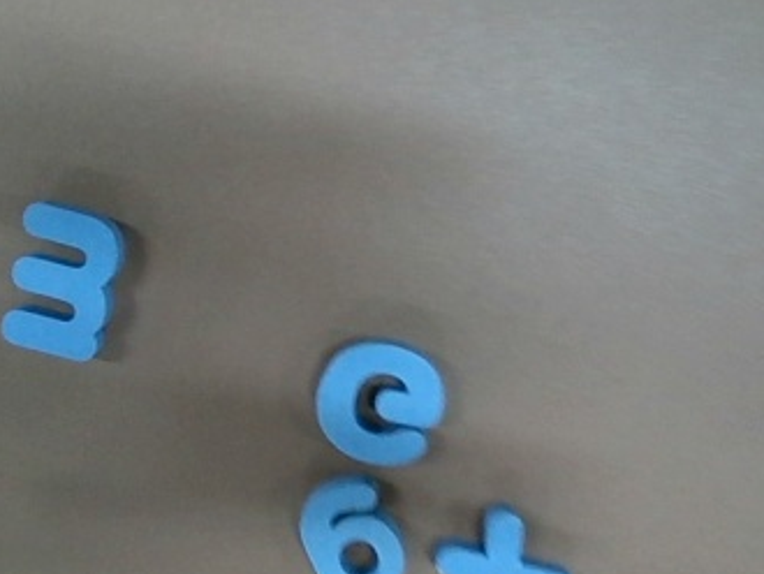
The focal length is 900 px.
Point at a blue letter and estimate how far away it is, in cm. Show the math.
Pixel: (77, 283)
Edges: (45, 353), (79, 212)
Apparent size = √((79 - 45)² + (353 - 212)²) = 145 px
Physical size ≈ 3.7 cm
Depth = focal length × physical size / apparent size = 900 × 3.7 / 145 = 23.0 cm
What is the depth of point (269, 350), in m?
0.234
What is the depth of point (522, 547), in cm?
24.1
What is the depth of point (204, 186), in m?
0.225
